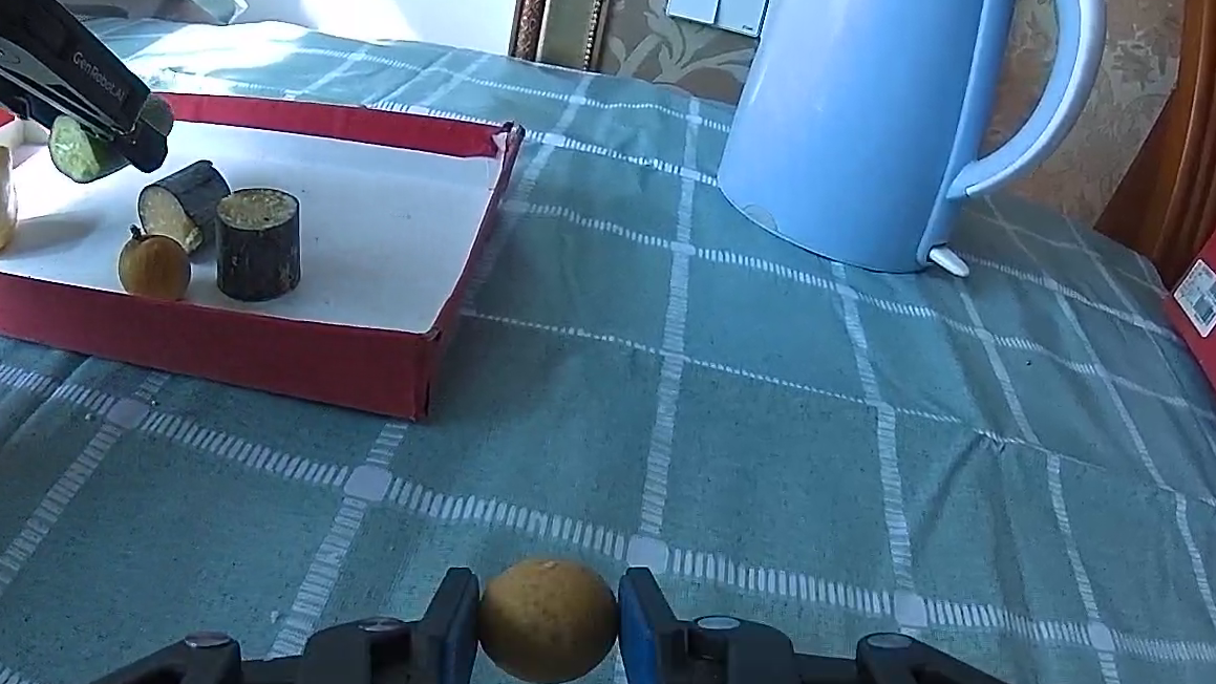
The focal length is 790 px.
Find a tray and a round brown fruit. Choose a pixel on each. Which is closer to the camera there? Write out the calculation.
Tray: pixel (399, 195), depth ≈ 37.3 cm
Round brown fruit: pixel (545, 612), depth ≈ 13.4 cm
Comparison: 13.4 < 37.3
Closer to the camera: round brown fruit
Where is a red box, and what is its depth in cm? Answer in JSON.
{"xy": [323, 361], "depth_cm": 24.5}
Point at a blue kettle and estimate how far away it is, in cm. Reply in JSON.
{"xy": [859, 124], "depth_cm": 38.5}
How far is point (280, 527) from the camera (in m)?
0.219
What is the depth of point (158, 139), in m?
0.270
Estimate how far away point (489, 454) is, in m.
0.257
